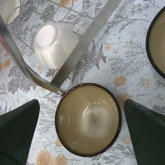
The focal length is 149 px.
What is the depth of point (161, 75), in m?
0.17
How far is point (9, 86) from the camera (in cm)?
42.3
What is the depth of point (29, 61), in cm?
41.5
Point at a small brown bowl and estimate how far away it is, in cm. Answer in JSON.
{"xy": [88, 118], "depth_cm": 28.0}
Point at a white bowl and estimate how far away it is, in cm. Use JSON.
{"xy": [53, 42], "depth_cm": 26.8}
